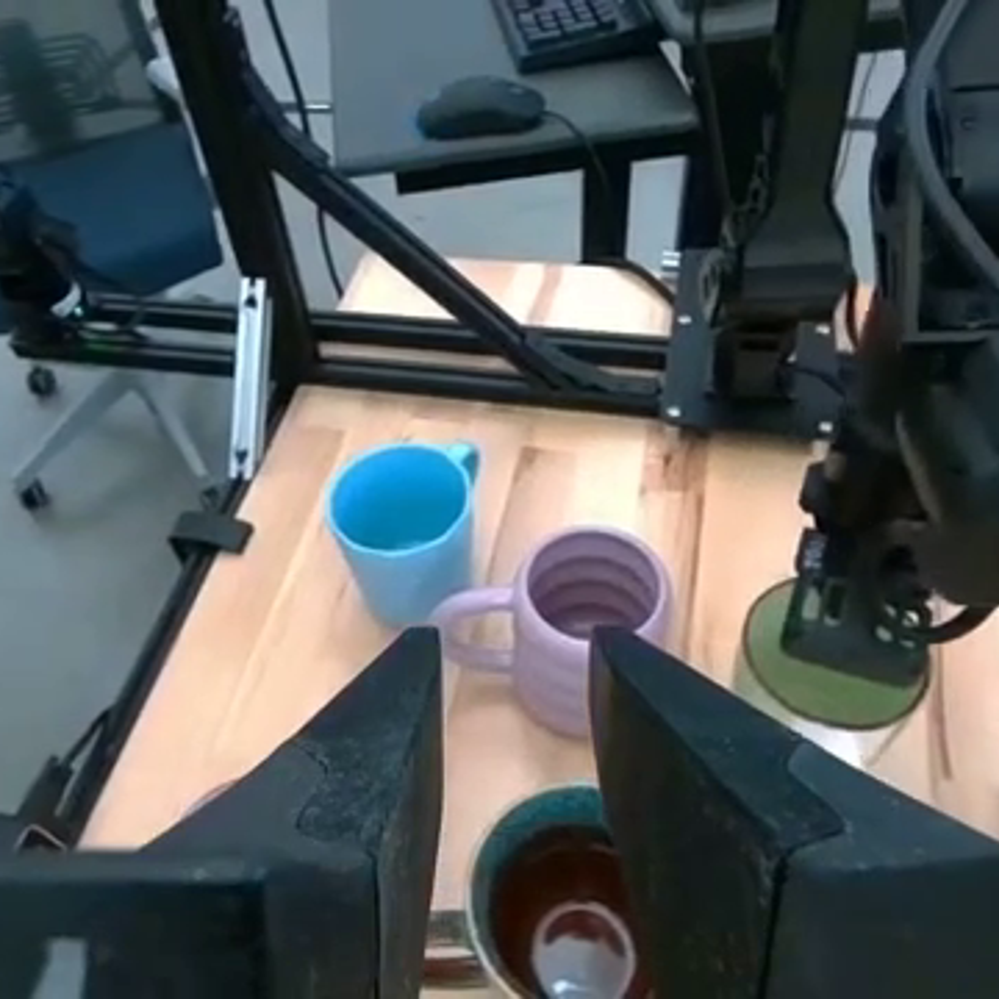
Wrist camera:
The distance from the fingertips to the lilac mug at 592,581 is forty-one centimetres.
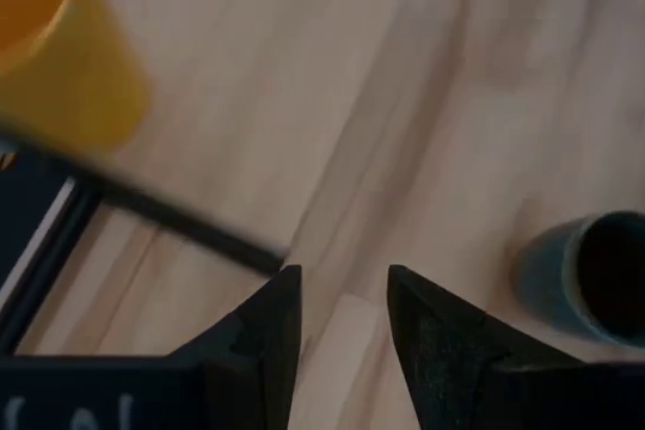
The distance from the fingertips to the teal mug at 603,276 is thirty-four centimetres.
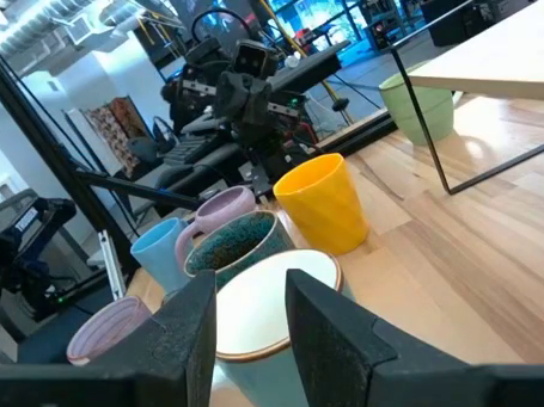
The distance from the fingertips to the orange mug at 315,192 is thirty-three centimetres.
